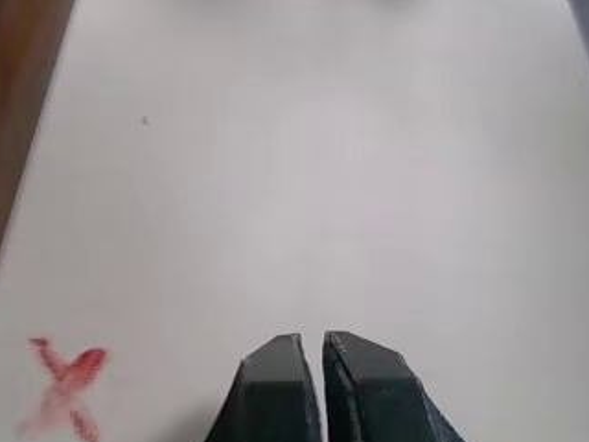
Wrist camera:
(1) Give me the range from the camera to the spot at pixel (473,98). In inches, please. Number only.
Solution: 7.3
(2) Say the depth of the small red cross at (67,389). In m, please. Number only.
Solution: 0.105
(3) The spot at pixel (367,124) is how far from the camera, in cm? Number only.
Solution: 16.7
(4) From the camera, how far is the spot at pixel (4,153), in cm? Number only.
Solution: 11.9
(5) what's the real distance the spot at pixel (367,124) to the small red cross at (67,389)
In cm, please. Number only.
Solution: 9.2
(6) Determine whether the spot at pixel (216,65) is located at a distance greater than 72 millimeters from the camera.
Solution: yes
